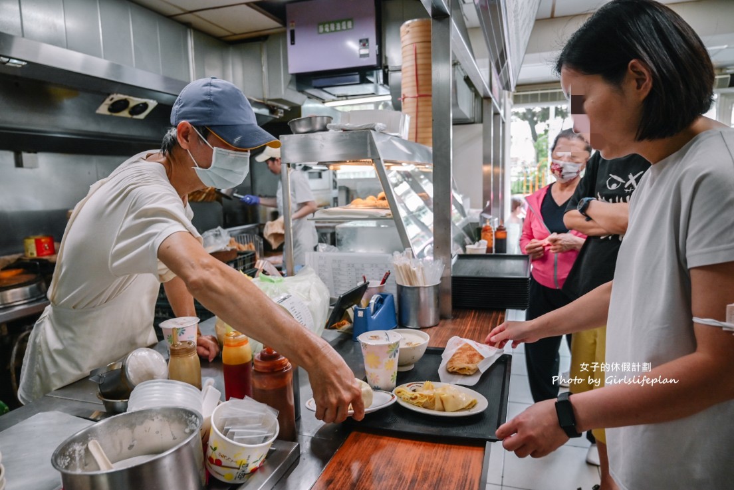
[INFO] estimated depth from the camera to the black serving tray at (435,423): 43.7 in
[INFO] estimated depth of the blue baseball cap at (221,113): 55.6 in
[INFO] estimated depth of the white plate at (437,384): 48.9 in
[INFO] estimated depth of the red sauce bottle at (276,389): 40.5 in
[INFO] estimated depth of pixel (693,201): 35.4 in
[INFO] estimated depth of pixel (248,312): 40.8 in
